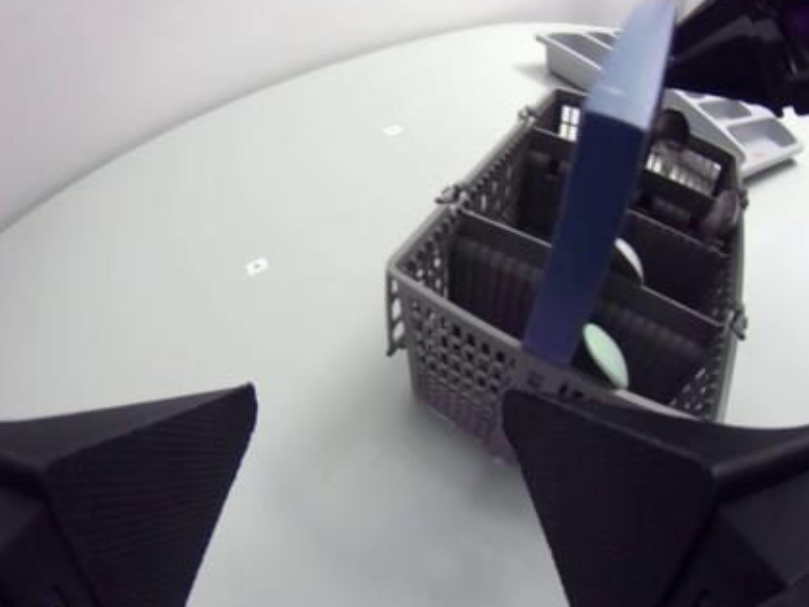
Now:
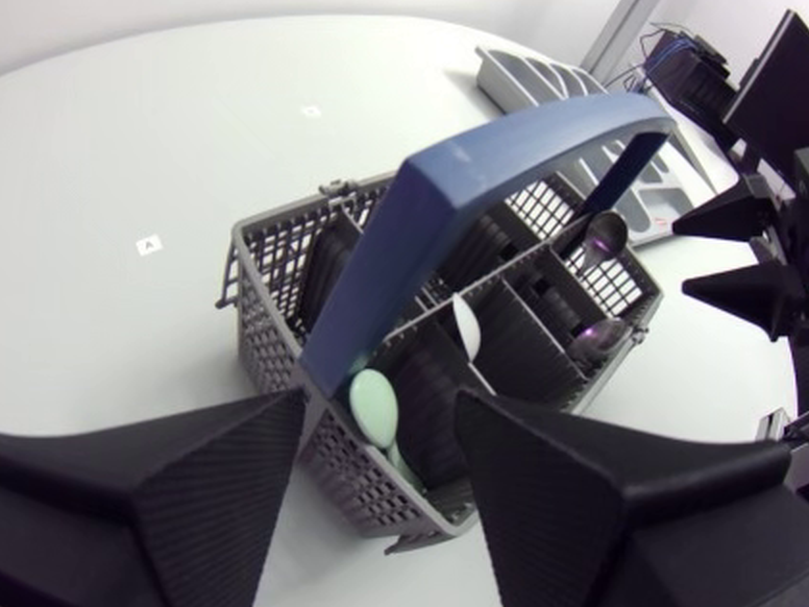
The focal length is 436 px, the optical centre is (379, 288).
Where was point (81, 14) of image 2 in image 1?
[167, 98]
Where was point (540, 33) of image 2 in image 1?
[603, 10]
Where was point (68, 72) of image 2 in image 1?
[168, 147]
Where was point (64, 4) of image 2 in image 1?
[149, 93]
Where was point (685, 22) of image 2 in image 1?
out of view
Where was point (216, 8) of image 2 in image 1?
[289, 66]
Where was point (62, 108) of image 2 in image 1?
[169, 177]
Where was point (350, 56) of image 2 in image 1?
[421, 76]
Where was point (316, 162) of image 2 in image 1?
[401, 171]
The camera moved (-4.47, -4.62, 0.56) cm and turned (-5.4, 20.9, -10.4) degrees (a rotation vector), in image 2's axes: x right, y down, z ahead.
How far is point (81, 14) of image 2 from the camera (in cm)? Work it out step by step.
Same point in image 1: (167, 98)
Lens distortion: too large to triangulate
Depth by eye ≈ 37.5 cm
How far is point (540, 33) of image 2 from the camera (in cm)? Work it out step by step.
Same point in image 1: (603, 10)
Lens distortion: too large to triangulate
Depth by eye ≈ 98.8 cm
